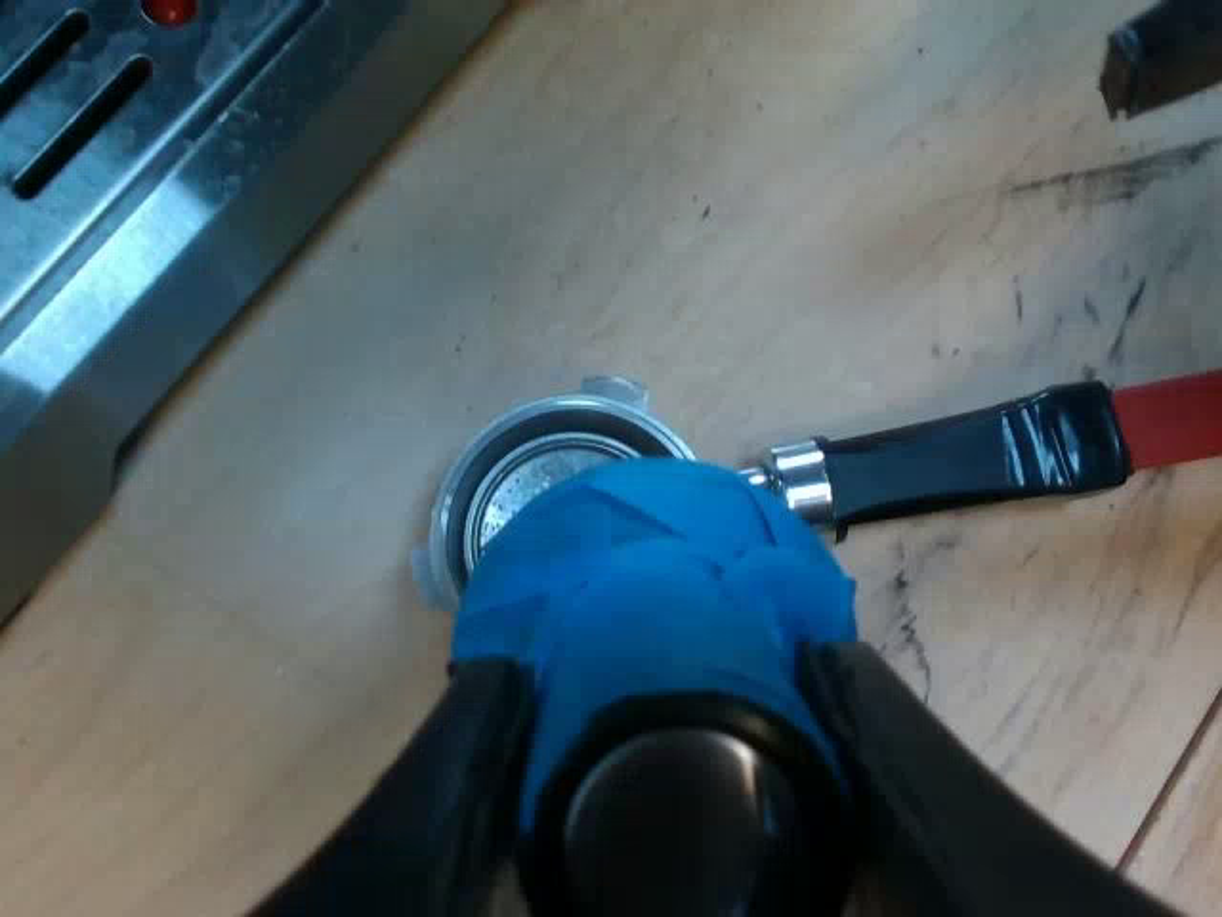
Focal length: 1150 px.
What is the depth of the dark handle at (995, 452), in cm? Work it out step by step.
Real size ≈ 6.7 cm
Edge pixels: (830, 480), (1120, 431)
Size in pixels = √((1120 − 830)² + (480 − 431)²) = 294 px
Distance = focal length × real size / size in pixels = 1150 × 6.7 / 294 = 26.2 cm
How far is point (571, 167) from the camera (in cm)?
29.6
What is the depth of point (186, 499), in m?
0.267
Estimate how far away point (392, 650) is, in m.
0.266
